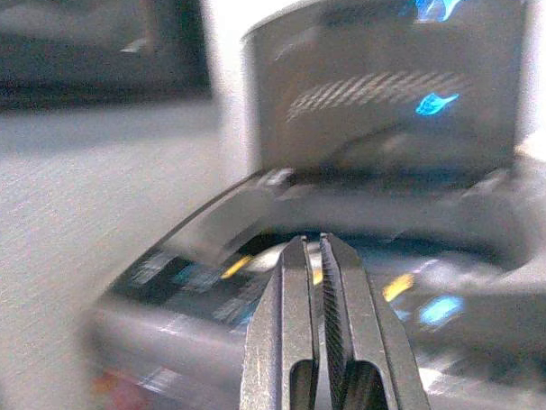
Checking the point at x=420, y=389 against the point at x=48, y=323, the farther from the camera turns out to be the point at x=48, y=323.
The camera's distance to the point at x=430, y=108 comes out to 50.3 cm.
Looking through the camera, the point at x=51, y=221 is about 46.3 cm away.
Between the point at x=197, y=300 and the point at x=521, y=176, the more distant from the lens is the point at x=521, y=176.
